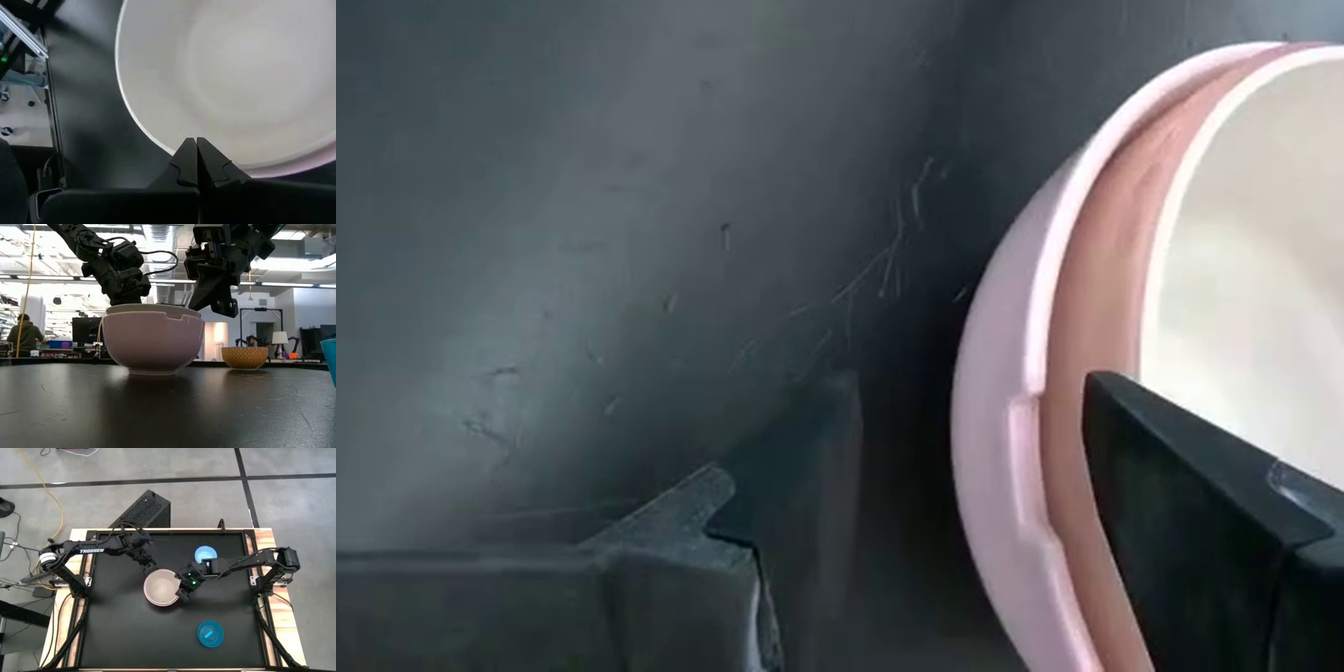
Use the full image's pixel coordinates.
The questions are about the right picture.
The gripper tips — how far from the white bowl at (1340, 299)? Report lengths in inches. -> 6.0 in
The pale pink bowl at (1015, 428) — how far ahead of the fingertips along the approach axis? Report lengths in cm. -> 0.6 cm
